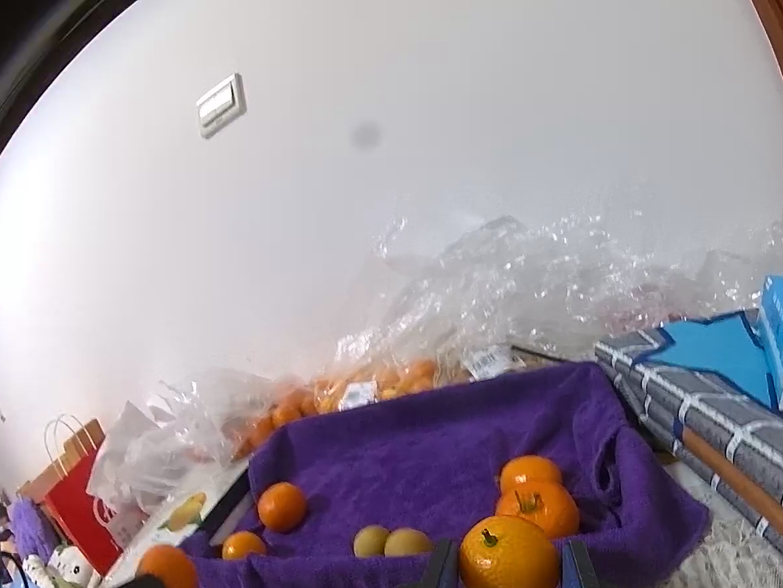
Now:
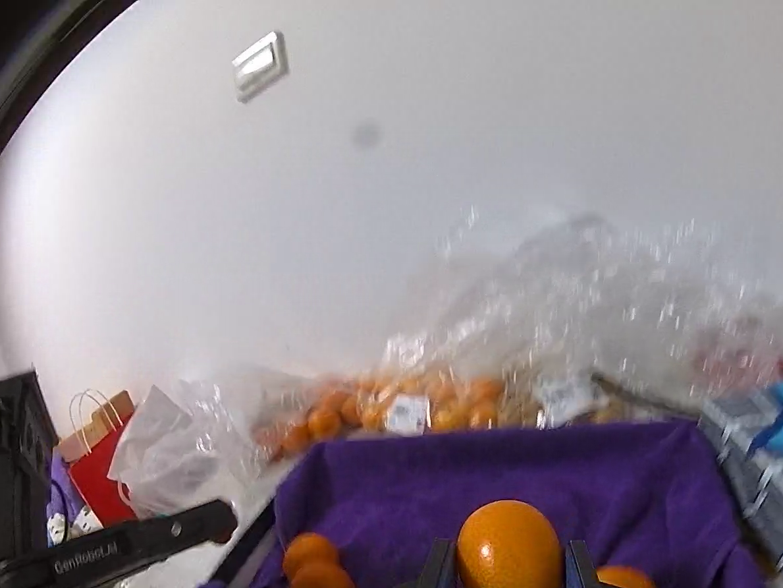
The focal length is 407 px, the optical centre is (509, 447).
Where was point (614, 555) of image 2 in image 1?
hidden
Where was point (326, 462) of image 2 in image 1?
[290, 440]
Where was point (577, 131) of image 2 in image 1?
[488, 147]
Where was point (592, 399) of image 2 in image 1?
[511, 362]
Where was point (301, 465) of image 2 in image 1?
[270, 441]
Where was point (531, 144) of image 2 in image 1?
[450, 162]
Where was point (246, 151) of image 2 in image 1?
[208, 182]
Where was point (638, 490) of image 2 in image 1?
[548, 416]
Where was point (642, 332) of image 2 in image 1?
[552, 307]
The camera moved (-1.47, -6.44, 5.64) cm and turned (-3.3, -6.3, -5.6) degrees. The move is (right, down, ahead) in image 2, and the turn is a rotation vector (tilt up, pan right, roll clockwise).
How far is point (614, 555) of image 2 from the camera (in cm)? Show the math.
Match in image 1: hidden, so can't triangulate
Depth ≈ 22.1 cm
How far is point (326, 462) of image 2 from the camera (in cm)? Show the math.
Match in image 1: (290, 440)
Lens distortion: too large to triangulate
Depth ≈ 34.4 cm
